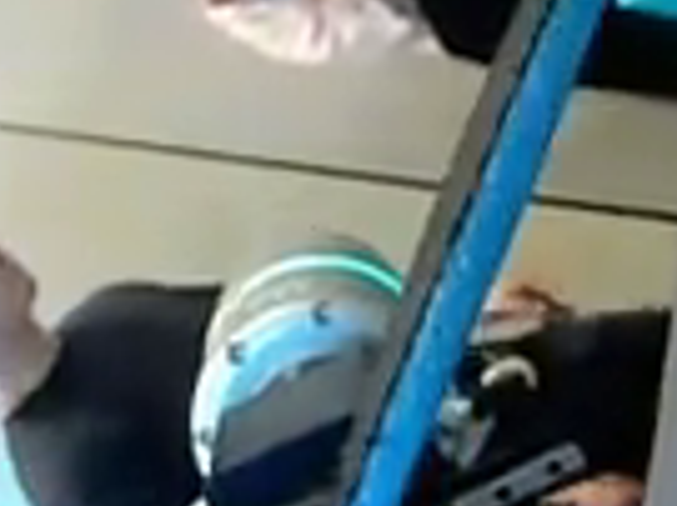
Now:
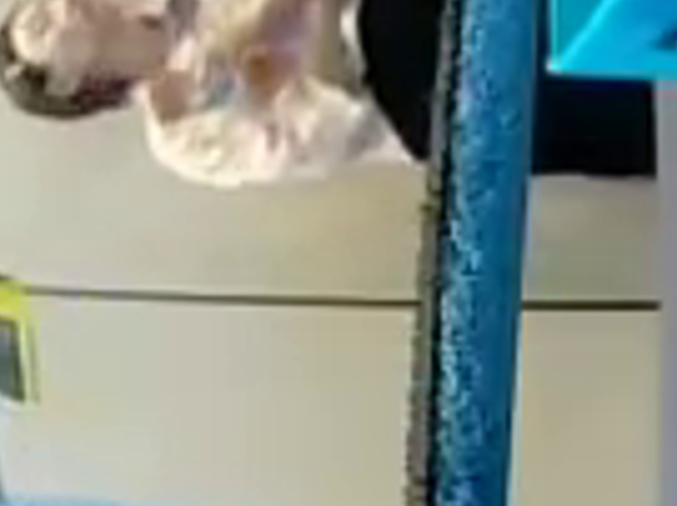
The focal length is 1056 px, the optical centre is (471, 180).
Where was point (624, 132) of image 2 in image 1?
[673, 62]
